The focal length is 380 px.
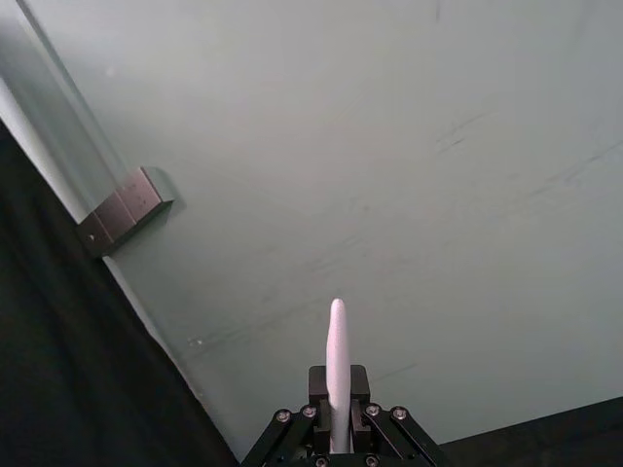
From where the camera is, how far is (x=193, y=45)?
0.729 m

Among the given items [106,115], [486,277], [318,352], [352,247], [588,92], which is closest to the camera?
[588,92]

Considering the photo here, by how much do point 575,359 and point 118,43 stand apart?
1.038 metres

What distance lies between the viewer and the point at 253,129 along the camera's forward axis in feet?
2.379

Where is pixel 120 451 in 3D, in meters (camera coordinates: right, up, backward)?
(-0.410, -0.468, -0.816)

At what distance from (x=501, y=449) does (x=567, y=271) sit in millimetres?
365

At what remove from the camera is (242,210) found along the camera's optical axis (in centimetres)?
77.1

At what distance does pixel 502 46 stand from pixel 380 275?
41.2cm

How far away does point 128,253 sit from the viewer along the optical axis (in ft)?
2.956

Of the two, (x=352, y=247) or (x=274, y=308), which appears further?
(x=274, y=308)

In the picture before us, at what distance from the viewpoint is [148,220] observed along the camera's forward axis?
33.27 inches

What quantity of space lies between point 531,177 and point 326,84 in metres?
0.365

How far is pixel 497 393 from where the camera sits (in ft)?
2.211

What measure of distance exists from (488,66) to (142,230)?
0.756 meters

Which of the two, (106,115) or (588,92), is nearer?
(588,92)

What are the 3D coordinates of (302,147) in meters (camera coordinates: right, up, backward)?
(-0.016, 0.159, -0.700)

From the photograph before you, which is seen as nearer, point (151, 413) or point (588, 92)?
point (588, 92)

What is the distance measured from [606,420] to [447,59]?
507 mm

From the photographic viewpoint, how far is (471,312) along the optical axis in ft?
2.163

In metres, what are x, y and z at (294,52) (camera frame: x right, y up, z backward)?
(-0.029, 0.319, -0.667)

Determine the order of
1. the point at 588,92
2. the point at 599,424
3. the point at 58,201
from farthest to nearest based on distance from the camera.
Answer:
1. the point at 58,201
2. the point at 588,92
3. the point at 599,424

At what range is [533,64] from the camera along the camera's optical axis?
553 millimetres

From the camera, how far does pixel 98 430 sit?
0.807 meters
